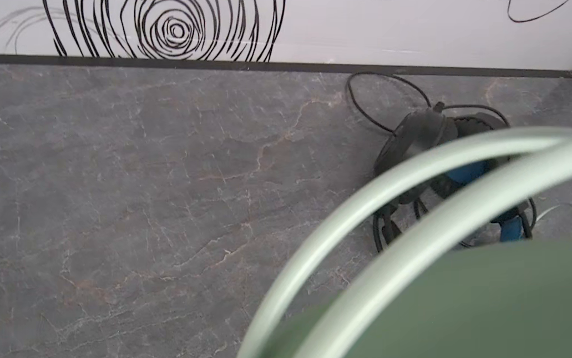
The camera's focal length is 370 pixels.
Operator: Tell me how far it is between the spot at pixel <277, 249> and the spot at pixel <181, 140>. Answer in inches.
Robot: 6.8 in.
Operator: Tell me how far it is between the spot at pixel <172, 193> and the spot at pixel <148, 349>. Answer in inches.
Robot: 6.4 in.
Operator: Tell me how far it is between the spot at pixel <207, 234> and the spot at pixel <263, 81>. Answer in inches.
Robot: 9.7 in.
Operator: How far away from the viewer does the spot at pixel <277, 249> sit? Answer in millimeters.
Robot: 409 mm.
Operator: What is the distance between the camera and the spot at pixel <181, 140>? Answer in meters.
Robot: 0.455 m.
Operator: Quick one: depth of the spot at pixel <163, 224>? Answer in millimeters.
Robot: 387 mm.
